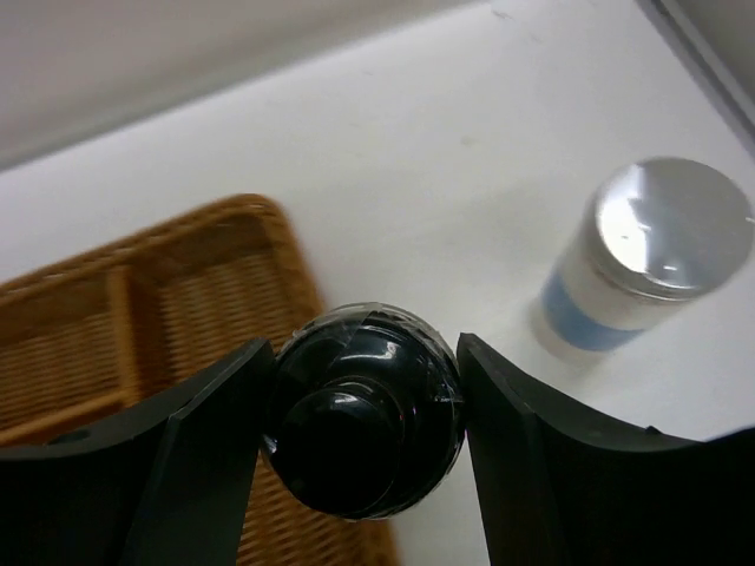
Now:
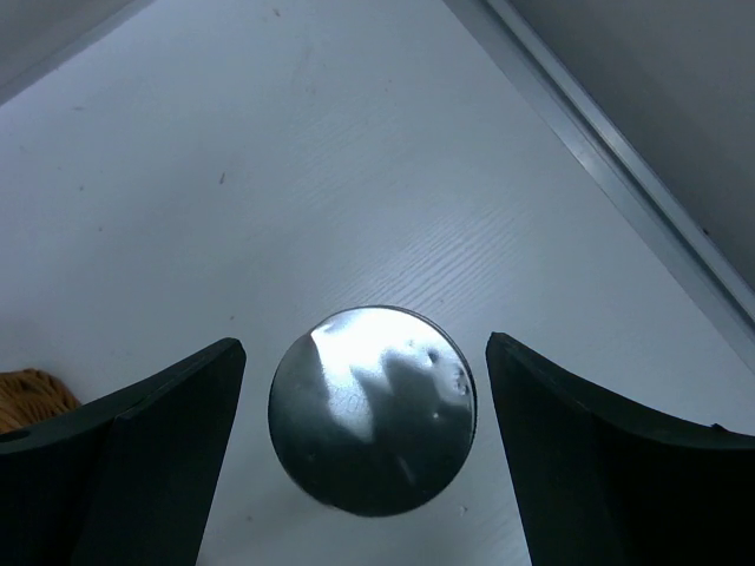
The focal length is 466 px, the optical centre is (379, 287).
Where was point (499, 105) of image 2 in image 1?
[715, 135]
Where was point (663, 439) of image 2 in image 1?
on the gripper
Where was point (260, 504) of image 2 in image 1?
hidden
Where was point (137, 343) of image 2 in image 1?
[370, 243]
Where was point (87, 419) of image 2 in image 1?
on the gripper
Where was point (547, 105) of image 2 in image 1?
out of view
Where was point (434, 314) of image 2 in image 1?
hidden
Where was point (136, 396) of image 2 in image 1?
on the gripper
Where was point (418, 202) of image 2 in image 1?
hidden
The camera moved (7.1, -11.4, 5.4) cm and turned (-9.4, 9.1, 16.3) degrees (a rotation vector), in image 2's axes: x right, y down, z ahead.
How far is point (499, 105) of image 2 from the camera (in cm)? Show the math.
Same point in image 1: (715, 135)
Lens distortion: small
With the camera's turn undone = (715, 135) rotated by (9.4, -9.1, -16.3) degrees = (572, -16)
Disparity in y = -16 - 105 = -121 px
Pixels from centre = -16 - 287 = -303 px
Depth = (focal length * move down - pixels from centre * move ahead) / disparity = (466 * (-11.4) - (-303) * 5.4) / (-121) = (-5312.4 - (-1636.2)) / (-121) = -3676.2 / (-121) = 30.4 cm
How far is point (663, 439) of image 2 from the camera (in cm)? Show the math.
Same point in image 1: it moves with the camera, so can't triangulate
Depth by eye ~ 6.4 cm
